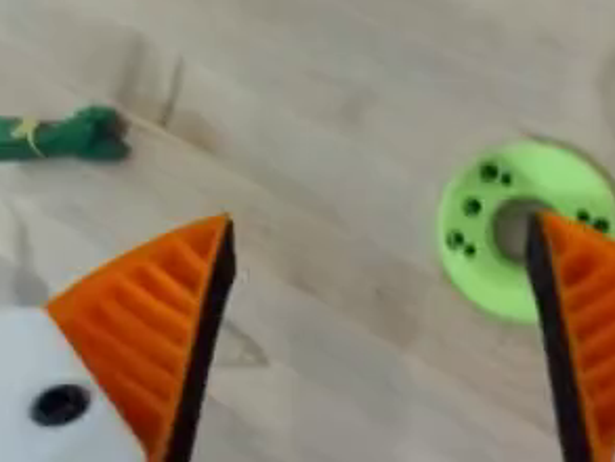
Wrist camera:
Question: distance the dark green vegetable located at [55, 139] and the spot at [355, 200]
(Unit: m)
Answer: 0.188 m

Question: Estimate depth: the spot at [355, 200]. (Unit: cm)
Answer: 41.7 cm

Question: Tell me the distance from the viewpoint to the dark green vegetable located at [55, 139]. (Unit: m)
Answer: 0.469 m

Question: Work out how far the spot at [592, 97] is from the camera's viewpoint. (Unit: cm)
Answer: 35.8 cm

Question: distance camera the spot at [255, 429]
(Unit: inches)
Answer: 18.4 in

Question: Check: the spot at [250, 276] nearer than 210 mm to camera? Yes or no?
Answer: no

